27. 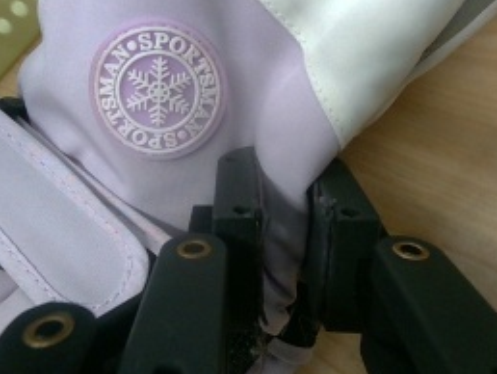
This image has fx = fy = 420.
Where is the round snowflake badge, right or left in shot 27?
left
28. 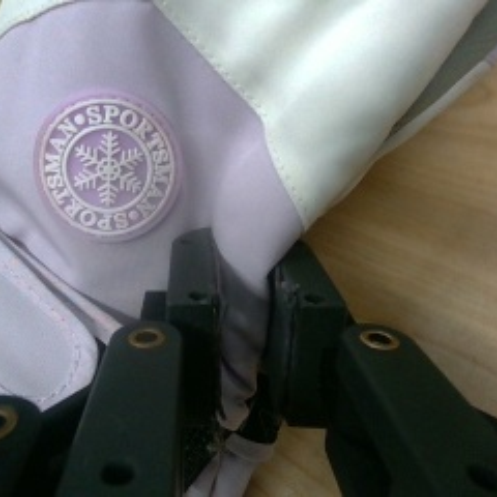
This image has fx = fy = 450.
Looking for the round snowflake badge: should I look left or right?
left
